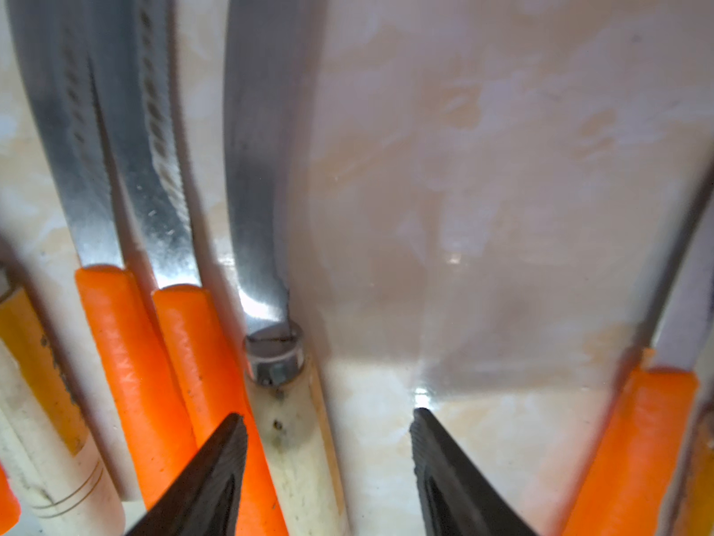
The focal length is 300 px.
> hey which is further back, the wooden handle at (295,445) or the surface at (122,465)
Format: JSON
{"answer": "surface at (122,465)"}
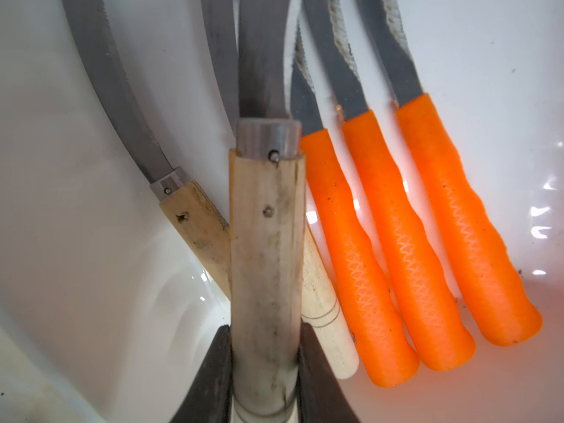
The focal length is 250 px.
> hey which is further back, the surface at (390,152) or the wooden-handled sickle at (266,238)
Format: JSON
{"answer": "surface at (390,152)"}
